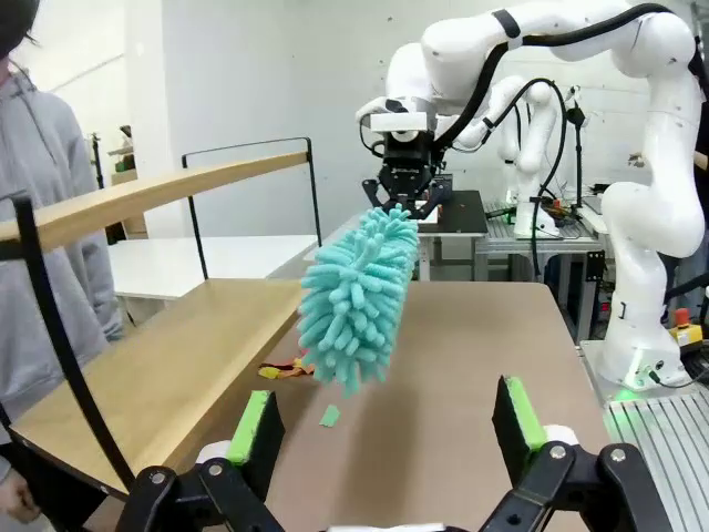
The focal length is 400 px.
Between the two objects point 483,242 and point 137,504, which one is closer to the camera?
point 137,504

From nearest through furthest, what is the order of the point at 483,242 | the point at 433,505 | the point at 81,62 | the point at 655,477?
1. the point at 433,505
2. the point at 655,477
3. the point at 483,242
4. the point at 81,62

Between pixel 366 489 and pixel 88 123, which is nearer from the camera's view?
pixel 366 489

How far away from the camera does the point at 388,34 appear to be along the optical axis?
2804mm

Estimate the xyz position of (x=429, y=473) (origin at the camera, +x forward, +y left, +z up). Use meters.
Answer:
(0.409, -0.074, -0.209)

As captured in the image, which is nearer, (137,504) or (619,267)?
(137,504)

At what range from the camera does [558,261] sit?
2.112 meters

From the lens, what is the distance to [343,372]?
0.821 ft

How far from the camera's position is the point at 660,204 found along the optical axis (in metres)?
0.534

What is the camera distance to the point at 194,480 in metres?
0.097

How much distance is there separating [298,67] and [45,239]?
11.144 feet

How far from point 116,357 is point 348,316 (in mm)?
307

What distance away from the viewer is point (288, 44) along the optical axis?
9.159 ft

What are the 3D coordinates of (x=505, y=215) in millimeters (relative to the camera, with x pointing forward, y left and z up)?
(2103, -794, 392)

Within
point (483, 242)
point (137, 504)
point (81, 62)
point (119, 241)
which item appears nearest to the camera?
point (137, 504)

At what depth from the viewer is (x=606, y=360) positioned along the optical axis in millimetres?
700

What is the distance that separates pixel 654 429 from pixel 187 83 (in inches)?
87.45

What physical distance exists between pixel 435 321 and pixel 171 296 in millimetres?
735

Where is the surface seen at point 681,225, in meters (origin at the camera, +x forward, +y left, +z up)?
(0.508, -0.527, 0.100)

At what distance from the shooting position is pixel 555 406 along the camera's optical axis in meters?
0.485

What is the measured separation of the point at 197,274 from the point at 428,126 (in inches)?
36.16

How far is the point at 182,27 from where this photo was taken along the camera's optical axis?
157.7 cm

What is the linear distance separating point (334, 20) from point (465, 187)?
5.861 ft
